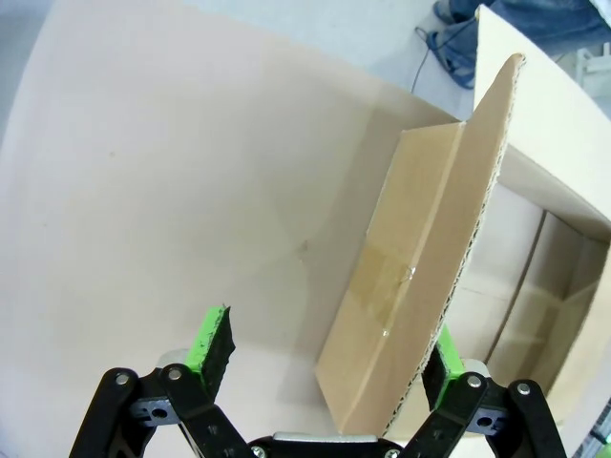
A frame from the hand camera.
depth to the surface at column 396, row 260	25 cm
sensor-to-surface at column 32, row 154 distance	25 cm
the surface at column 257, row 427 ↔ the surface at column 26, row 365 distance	28 cm
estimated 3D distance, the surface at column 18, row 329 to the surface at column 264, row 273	28 cm
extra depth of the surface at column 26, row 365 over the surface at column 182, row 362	18 cm
